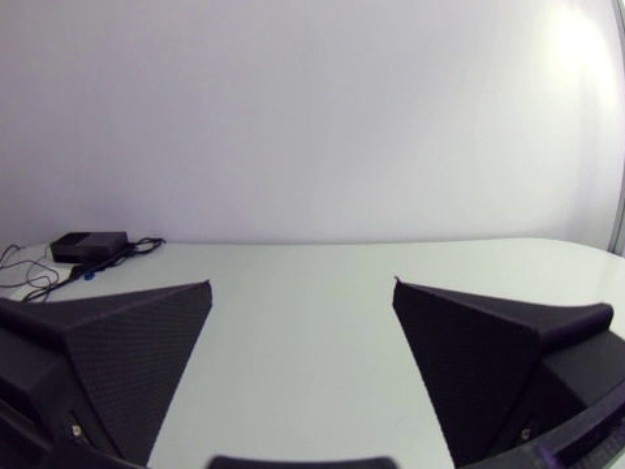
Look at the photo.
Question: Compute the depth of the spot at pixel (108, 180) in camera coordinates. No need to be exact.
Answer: About 73 cm.

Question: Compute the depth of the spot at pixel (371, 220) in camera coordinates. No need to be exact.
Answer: About 80 cm.

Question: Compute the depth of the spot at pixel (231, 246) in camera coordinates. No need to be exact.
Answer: About 80 cm.

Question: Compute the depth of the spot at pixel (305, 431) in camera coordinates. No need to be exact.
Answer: About 29 cm.

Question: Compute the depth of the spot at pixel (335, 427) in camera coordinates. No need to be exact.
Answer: About 30 cm.

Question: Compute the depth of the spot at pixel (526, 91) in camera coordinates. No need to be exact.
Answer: About 66 cm.

